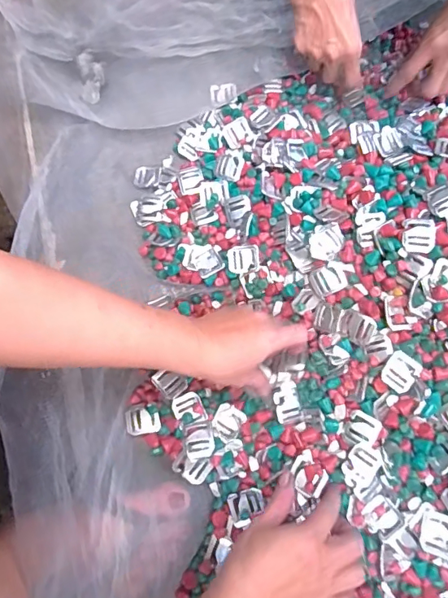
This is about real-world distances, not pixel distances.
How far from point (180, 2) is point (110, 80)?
127 mm

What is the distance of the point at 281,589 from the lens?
0.368 m

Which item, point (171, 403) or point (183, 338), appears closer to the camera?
point (183, 338)

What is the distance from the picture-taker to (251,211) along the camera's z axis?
0.542 m

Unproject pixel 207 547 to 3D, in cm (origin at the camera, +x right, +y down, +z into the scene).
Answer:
(-1.5, 23.8, 46.6)

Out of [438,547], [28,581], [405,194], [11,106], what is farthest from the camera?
[11,106]

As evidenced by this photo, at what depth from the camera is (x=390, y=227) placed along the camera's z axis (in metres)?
0.470

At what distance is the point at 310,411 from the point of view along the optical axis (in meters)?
0.483

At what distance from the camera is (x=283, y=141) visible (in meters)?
0.549

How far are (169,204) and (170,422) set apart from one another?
253mm

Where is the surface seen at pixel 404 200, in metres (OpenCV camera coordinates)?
(0.189, -0.103, 0.480)

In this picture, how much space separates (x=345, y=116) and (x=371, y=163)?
10.7 centimetres

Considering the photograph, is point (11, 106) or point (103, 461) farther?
point (11, 106)

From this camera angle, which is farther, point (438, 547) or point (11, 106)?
point (11, 106)

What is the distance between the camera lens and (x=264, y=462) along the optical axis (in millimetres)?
476

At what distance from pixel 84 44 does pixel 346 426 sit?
0.542m

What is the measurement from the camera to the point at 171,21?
1.828ft

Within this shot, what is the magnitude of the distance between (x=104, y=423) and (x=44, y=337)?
0.194m

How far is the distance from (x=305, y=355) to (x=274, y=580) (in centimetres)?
20.6

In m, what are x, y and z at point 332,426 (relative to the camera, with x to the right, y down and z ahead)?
(0.108, 0.126, 0.469)

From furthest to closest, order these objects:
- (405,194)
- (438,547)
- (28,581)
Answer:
1. (405,194)
2. (438,547)
3. (28,581)

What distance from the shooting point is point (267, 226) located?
532 millimetres

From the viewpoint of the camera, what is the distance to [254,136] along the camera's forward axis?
564 mm
